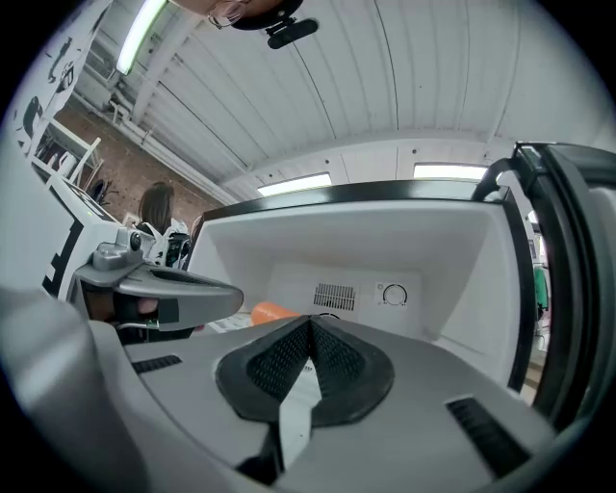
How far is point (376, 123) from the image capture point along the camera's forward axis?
1.23 metres

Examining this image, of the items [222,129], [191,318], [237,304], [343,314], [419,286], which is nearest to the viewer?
[191,318]

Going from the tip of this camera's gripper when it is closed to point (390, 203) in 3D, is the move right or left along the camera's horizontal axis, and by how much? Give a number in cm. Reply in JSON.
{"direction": "right", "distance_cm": 7.0}

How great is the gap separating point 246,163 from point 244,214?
2530 mm

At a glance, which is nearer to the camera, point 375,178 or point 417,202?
point 417,202

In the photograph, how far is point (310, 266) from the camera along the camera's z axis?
335 millimetres

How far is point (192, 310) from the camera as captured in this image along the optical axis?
8.6cm

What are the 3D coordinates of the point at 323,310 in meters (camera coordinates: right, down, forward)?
(0.033, 0.141, 0.297)

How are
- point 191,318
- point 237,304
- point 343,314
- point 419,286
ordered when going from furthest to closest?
1. point 343,314
2. point 419,286
3. point 237,304
4. point 191,318

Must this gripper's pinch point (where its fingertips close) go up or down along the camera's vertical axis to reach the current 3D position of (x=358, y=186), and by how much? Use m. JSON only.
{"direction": "up", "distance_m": 0.104}

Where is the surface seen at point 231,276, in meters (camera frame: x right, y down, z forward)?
(-0.155, 0.063, 0.268)

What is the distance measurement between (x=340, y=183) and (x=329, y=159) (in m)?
0.53

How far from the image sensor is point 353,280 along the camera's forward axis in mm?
292

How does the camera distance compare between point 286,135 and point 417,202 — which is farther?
point 286,135

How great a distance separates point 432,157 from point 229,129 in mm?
2705

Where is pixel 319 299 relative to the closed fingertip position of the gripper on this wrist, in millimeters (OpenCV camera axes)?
(30, 68, 202)

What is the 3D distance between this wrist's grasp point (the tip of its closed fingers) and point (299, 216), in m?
0.09

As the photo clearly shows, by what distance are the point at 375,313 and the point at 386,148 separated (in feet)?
6.56

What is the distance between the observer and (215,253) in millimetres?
235

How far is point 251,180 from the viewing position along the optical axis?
2.49 meters

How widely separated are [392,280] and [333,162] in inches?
81.19

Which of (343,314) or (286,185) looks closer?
(343,314)

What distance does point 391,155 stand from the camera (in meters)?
1.55

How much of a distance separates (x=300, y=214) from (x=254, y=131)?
7.034ft

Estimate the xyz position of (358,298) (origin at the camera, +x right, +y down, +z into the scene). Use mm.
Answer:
(102, 110, 277)

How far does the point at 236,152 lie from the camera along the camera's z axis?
1.90 meters

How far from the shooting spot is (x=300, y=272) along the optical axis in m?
0.34
